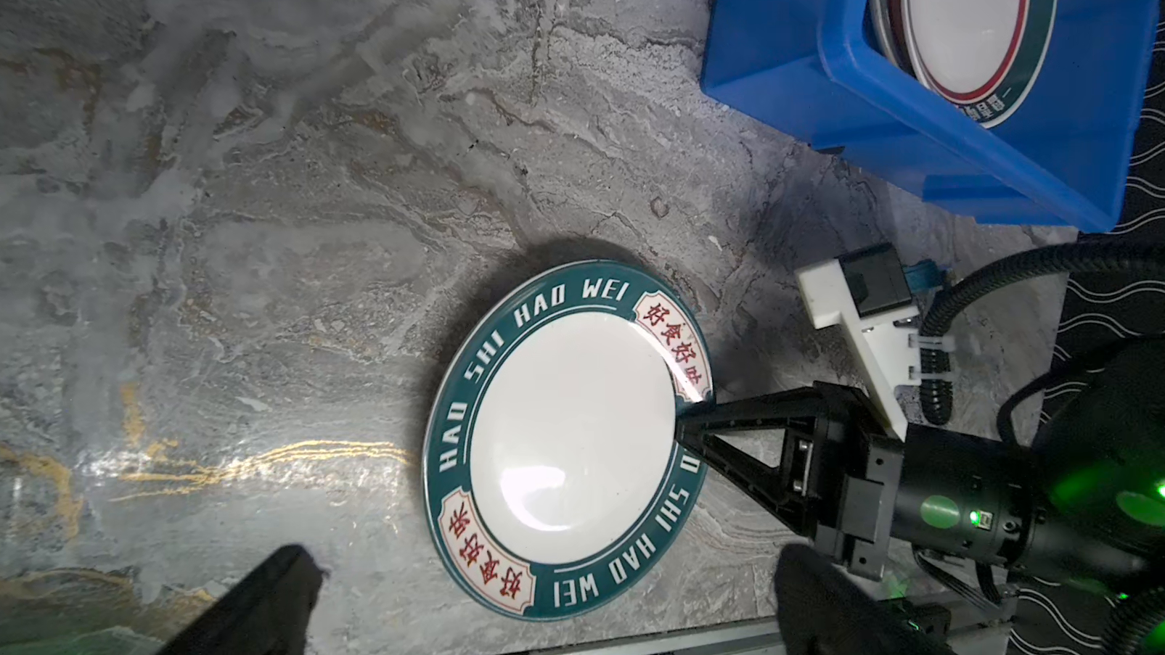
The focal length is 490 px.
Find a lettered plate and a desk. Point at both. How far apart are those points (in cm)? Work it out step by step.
Lettered plate: pixel (570, 439), depth ≈ 26.5 cm
Desk: pixel (163, 264), depth ≈ 18.2 cm
Offset across the image ≈ 17.7 cm
Depth offset = 26.5 - 18.2 = 8.3 cm
Straight-line distance = sqrt(offset across the image^2 + depth offset^2) = sqrt(17.7^2 + 8.3^2) = 19.5 cm
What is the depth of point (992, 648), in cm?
58.6
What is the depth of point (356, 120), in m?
0.208
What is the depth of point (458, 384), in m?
0.224
